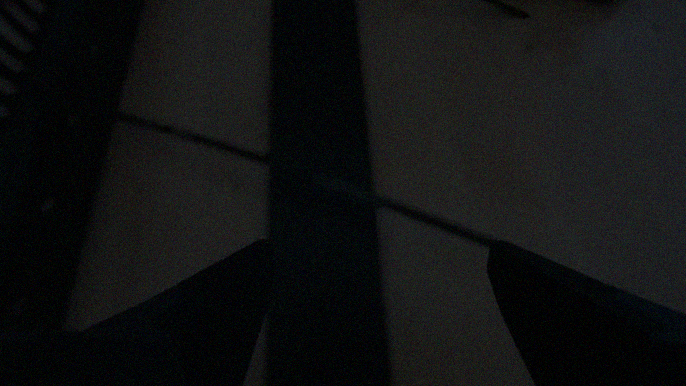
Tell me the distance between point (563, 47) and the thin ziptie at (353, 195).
Roughly 151 mm.
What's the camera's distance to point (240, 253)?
Roughly 96 mm.
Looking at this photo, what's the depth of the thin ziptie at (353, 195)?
Roughly 178 mm.
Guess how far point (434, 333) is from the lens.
Roughly 153 mm.
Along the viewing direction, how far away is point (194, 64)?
Roughly 219 mm.
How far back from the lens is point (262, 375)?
Roughly 151 mm.
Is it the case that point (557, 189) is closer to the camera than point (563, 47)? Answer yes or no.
Yes.
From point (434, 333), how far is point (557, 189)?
Roughly 91 mm.
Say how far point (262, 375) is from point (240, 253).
Roughly 81 mm.
